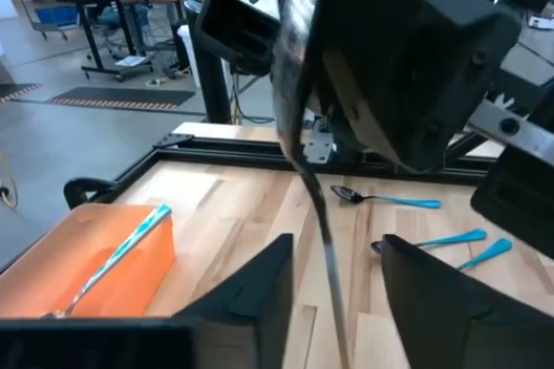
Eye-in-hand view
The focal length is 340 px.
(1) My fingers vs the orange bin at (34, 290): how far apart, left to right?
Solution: 30.7 cm left.
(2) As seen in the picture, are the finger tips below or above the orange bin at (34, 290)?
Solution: Above.
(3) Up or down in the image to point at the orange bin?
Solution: Down.
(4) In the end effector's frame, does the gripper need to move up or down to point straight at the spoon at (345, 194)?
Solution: Down.
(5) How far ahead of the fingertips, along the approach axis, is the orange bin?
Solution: 20.6 cm.
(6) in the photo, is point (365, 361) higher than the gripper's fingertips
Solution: No.
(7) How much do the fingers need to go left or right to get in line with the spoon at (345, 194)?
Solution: 4.7 cm right.
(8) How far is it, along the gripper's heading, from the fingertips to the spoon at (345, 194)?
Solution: 40.4 cm.
